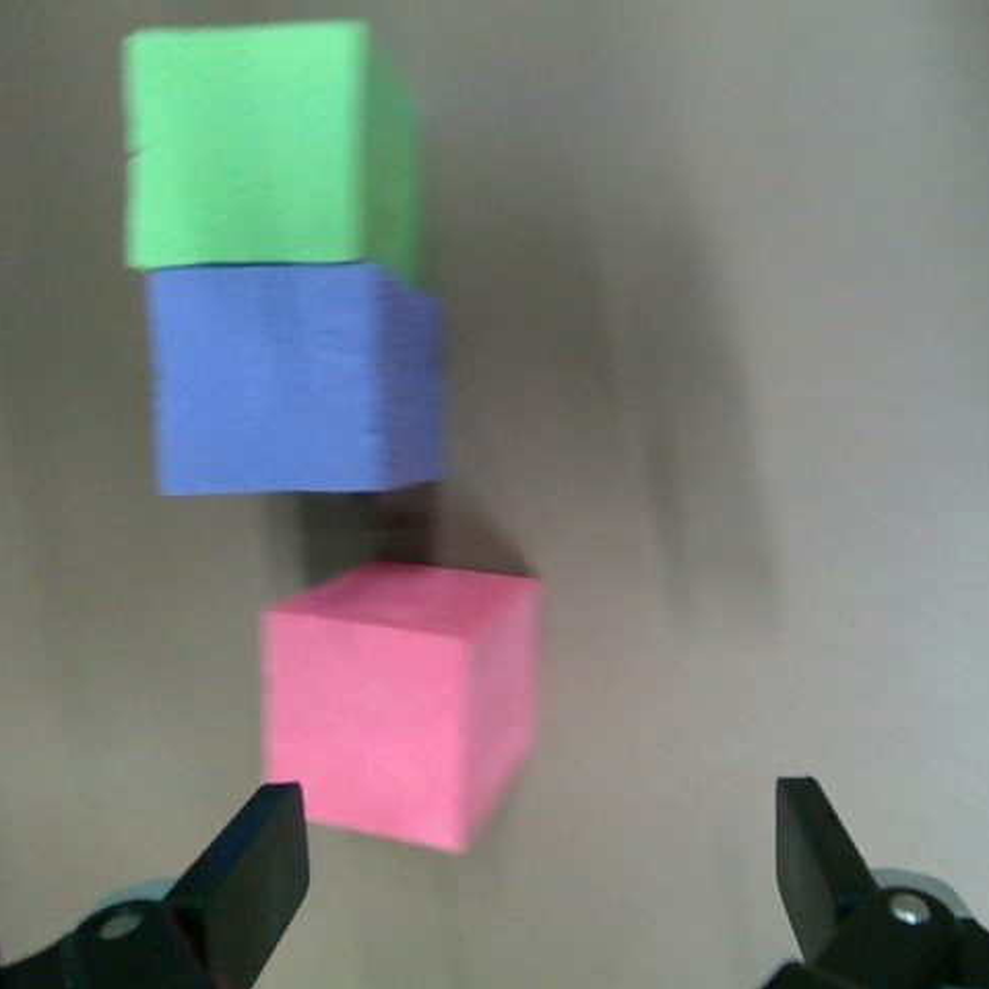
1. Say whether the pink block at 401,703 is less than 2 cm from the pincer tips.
no
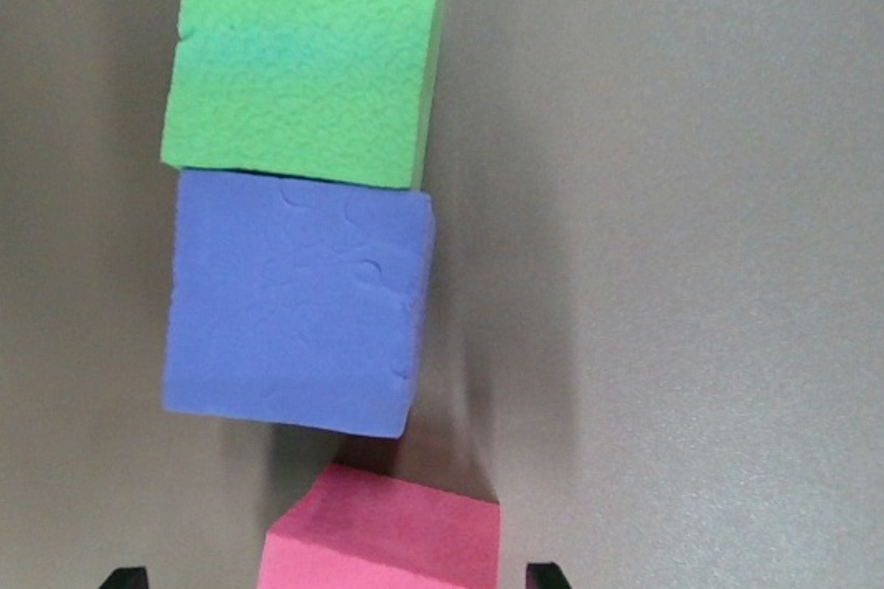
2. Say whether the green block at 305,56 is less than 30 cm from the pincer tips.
yes
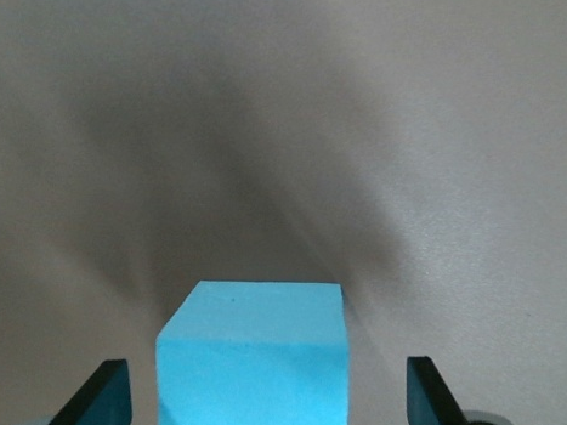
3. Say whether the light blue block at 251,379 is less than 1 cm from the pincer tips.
no
